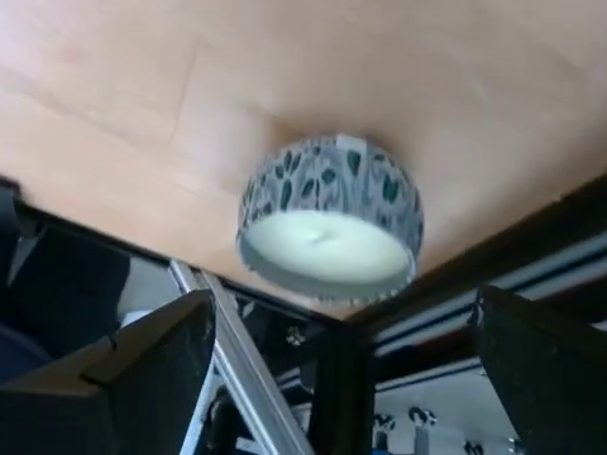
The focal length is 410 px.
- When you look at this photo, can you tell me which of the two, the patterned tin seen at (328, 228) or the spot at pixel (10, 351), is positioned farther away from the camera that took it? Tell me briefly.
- That would be the spot at pixel (10, 351).
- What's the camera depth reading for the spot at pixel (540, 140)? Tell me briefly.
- Approximately 119 mm.
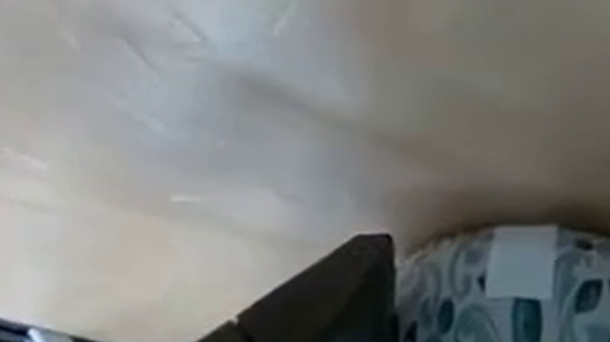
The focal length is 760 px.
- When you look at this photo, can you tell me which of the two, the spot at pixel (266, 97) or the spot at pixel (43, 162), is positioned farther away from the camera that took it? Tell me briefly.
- That would be the spot at pixel (43, 162).
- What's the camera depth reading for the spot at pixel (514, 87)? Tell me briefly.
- Approximately 81 mm.
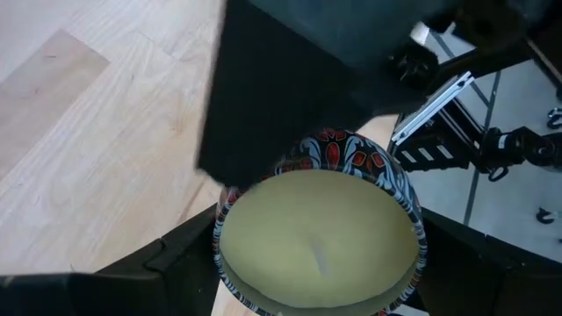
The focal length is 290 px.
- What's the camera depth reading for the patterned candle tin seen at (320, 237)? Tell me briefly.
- Approximately 82 mm.
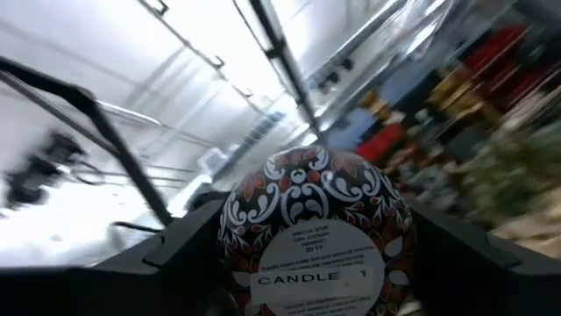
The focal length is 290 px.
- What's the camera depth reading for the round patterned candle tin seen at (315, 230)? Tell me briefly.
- Approximately 75 mm.
